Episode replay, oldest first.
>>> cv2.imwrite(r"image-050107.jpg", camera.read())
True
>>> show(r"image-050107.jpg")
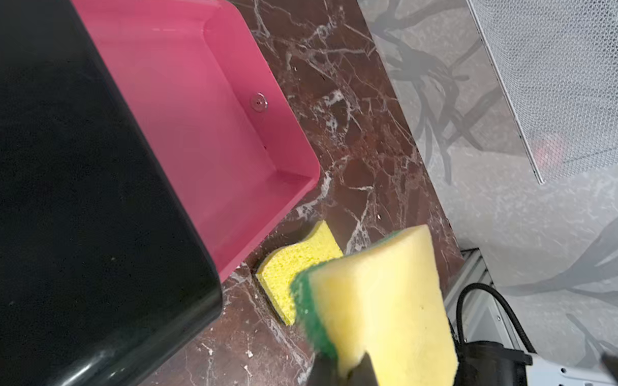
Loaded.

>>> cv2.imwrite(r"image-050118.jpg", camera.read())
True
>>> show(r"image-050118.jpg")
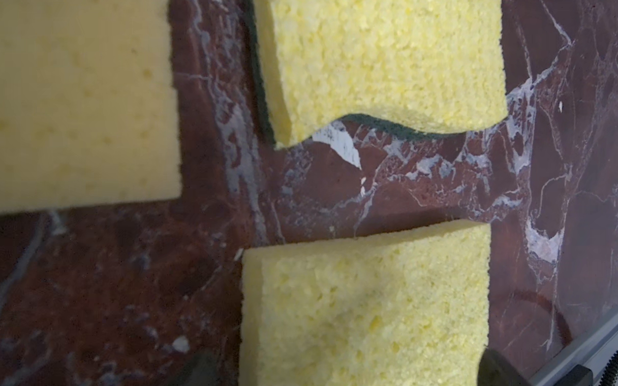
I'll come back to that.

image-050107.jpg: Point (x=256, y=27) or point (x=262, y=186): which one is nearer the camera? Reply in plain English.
Point (x=262, y=186) is nearer the lens.
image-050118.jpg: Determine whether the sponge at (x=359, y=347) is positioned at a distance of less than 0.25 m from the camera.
Yes
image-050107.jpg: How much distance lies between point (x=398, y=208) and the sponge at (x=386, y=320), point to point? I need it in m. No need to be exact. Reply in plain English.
Just about 0.50 m.
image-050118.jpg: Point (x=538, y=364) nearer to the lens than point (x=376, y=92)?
No
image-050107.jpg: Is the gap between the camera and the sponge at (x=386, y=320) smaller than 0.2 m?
Yes
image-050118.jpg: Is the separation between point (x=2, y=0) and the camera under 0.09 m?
Yes
